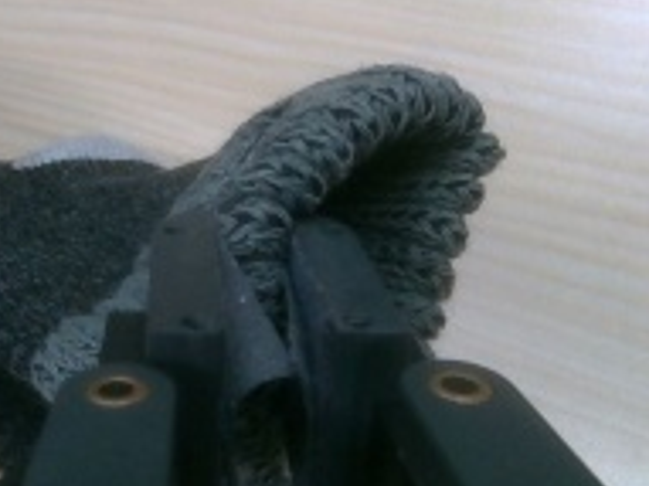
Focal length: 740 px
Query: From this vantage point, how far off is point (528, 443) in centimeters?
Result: 6.7
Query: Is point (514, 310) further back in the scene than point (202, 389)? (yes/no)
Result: yes
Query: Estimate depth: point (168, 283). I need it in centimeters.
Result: 8.5
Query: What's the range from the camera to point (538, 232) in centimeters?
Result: 24.6
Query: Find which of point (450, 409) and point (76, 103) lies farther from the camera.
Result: point (76, 103)
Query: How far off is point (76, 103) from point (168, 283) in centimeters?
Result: 24.8
